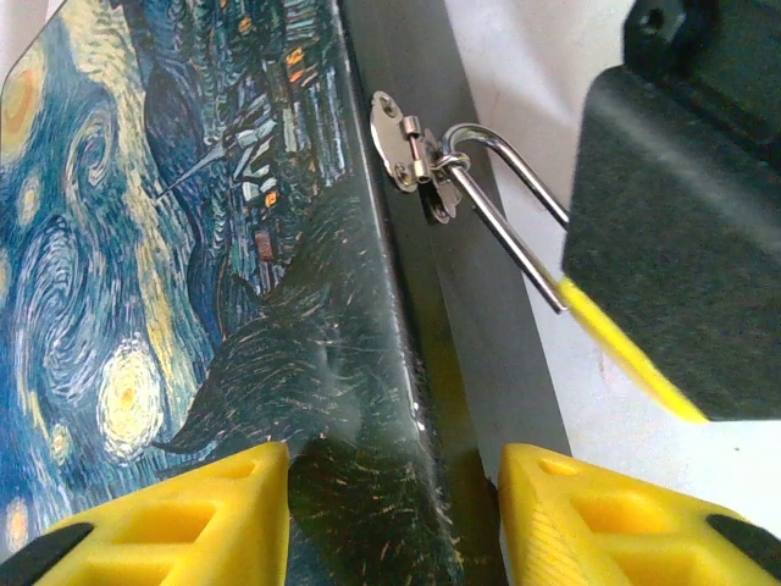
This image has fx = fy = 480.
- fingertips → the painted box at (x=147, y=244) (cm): 9.4
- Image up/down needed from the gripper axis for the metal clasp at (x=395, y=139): up
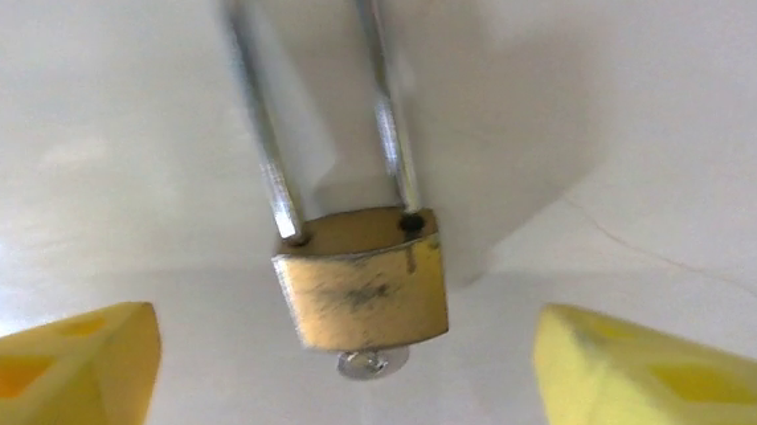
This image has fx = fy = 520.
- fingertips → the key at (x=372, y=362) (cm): 2.3
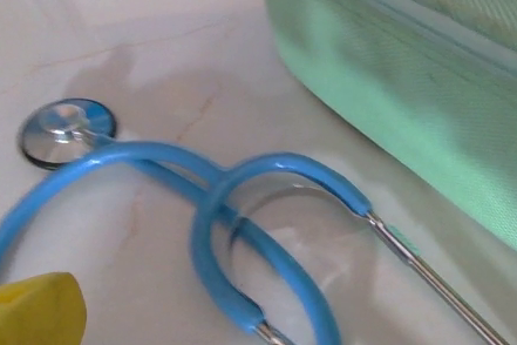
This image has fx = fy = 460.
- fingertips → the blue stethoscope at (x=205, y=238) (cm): 9.3
